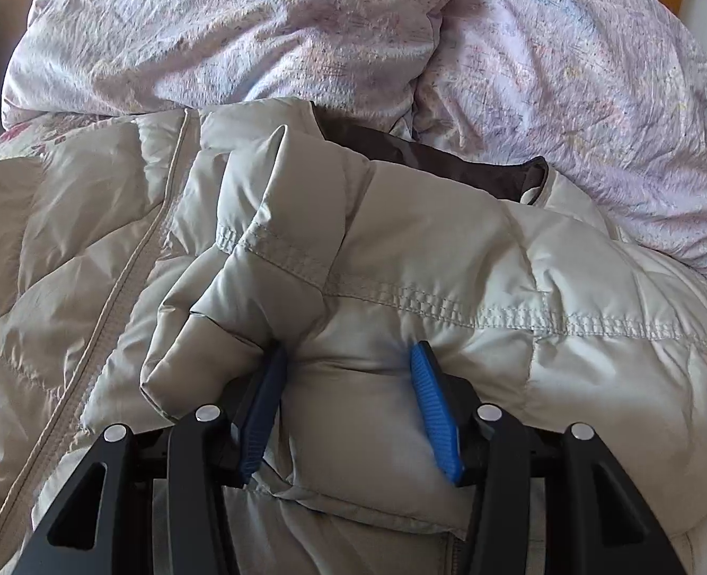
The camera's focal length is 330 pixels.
(1) Pick the farther one: point (x=376, y=364) or point (x=321, y=501).
Solution: point (x=376, y=364)
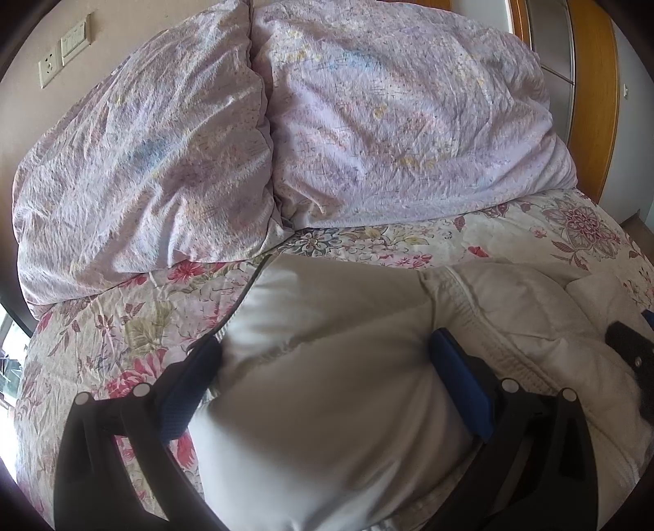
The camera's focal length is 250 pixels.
(2) Pick the farther one: point (x=256, y=296) or point (x=183, y=108).
Solution: point (x=183, y=108)
